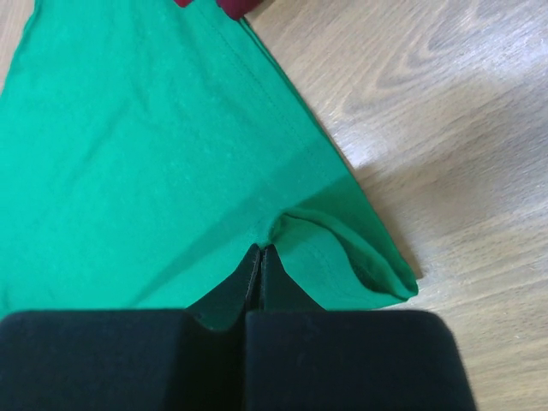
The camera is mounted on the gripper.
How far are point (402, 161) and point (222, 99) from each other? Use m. 0.123 metres
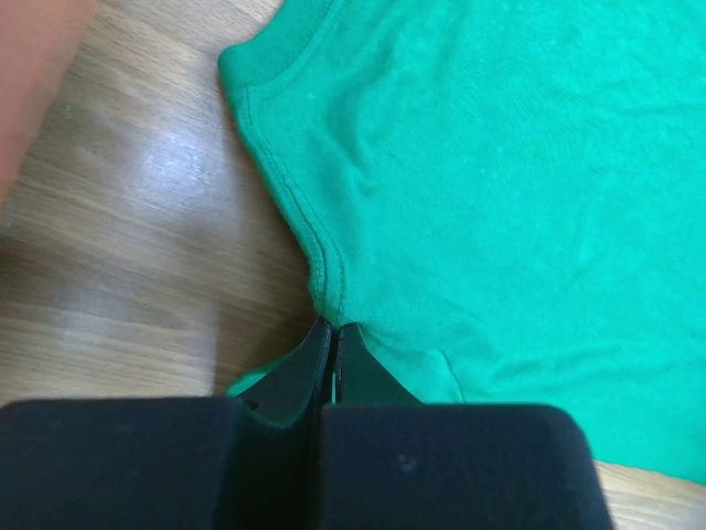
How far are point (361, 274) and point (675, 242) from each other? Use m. 0.284 metres
